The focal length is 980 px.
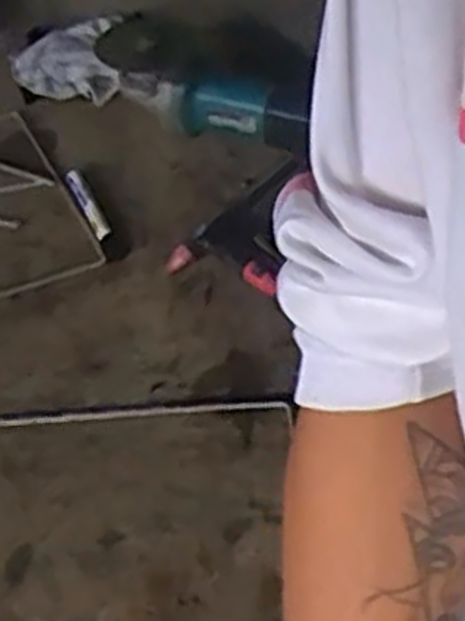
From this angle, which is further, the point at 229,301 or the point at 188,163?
the point at 188,163

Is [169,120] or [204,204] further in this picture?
[169,120]

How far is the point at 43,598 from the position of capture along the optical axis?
25.90 inches

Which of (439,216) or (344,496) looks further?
(344,496)

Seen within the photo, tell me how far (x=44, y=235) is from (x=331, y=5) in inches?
27.66

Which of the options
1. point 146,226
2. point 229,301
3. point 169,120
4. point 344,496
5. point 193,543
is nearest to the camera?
point 344,496

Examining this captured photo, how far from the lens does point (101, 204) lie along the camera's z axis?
0.995m

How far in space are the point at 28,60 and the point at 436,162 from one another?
1026 mm

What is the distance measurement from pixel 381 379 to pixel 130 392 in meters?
0.487

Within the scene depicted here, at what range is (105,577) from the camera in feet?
2.199

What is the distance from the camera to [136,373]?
0.818m

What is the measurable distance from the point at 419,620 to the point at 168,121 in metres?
0.817

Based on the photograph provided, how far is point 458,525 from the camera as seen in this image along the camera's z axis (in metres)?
0.359

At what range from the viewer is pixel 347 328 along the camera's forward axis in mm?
331

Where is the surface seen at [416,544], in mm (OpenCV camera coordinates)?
(67, 85, 349)

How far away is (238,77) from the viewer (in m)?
1.066

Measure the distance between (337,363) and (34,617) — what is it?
400mm

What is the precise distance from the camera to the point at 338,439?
13.59 inches

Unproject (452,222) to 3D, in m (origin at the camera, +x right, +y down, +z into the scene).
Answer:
(0.063, -0.025, 0.284)

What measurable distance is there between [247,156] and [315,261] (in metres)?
0.719

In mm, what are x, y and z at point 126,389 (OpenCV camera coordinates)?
(-88, 66, 804)

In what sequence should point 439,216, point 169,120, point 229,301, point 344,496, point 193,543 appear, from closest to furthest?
point 439,216 → point 344,496 → point 193,543 → point 229,301 → point 169,120

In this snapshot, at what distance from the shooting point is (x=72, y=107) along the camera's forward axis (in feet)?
3.813
